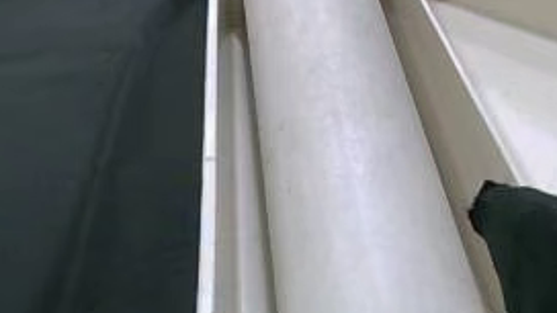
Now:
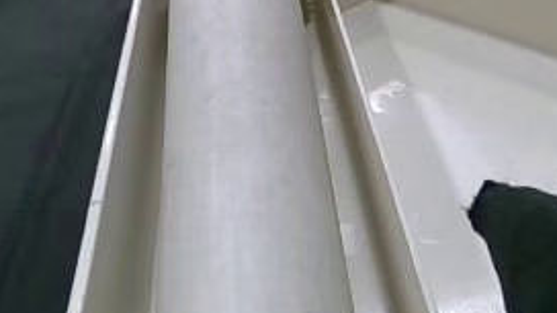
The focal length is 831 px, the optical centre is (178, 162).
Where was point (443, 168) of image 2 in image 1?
[516, 156]
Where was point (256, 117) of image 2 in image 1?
[361, 90]
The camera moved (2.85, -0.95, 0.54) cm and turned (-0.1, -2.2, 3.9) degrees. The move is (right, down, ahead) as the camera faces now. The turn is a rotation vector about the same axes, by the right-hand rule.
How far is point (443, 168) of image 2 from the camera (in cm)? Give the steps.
Same point in image 1: (516, 156)
Lens distortion: small
Without the rotation = (516, 156) rotated by (0.1, 2.2, -3.9) degrees = (553, 130)
Parallax in x = 553 - 443 = 110 px
Pixels from centre = 553 - 178 = 375 px
Depth = (focal length * move right - pixels from centre * move ahead) / parallax = (831 * 2.85 - 375 * 0.54) / 110 = (2368.35 - 202.5) / 110 = 2165.85 / 110 = 19.7 cm
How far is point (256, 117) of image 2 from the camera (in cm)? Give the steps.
Same point in image 1: (361, 90)
Lens distortion: small
Without the rotation = (361, 90) rotated by (0.1, 2.2, -3.9) degrees = (389, 74)
Parallax in x = 389 - 256 = 133 px
Pixels from centre = 389 - 178 = 211 px
Depth = (focal length * move right - pixels from centre * move ahead) / parallax = (831 * 2.85 - 211 * 0.54) / 133 = (2368.35 - 113.94) / 133 = 2254.41 / 133 = 17.0 cm
